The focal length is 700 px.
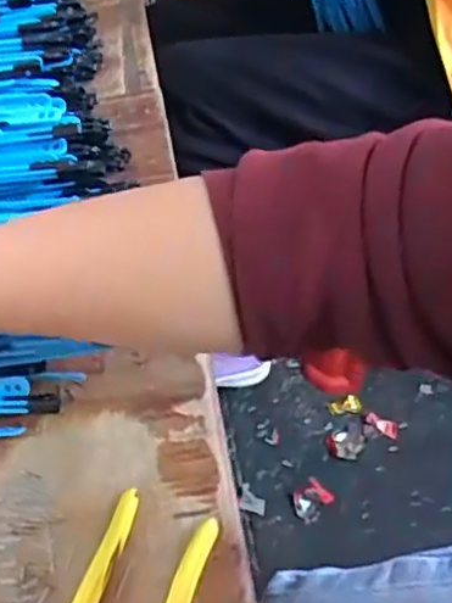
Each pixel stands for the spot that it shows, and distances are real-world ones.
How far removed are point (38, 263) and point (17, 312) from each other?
2.5 centimetres

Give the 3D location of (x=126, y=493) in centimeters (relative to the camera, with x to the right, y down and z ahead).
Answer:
(-5.3, 9.6, 36.7)

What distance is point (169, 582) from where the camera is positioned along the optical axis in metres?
0.349

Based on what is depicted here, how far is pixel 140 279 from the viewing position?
1.017ft

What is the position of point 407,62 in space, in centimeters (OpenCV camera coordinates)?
(20.0, -26.8, 77.7)

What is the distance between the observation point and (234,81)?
77.2 centimetres

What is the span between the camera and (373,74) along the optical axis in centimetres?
78.0

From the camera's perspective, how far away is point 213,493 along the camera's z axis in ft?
1.217

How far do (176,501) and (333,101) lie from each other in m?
0.542

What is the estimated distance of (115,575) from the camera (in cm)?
34.9

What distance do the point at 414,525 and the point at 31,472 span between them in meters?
0.909

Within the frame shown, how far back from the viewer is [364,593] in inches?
18.94

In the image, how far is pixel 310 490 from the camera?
3.945 ft

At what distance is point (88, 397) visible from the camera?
41.3 centimetres

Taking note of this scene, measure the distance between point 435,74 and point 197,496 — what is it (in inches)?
23.03

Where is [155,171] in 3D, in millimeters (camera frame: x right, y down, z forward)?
(-55, -101, 521)

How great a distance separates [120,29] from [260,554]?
0.841m
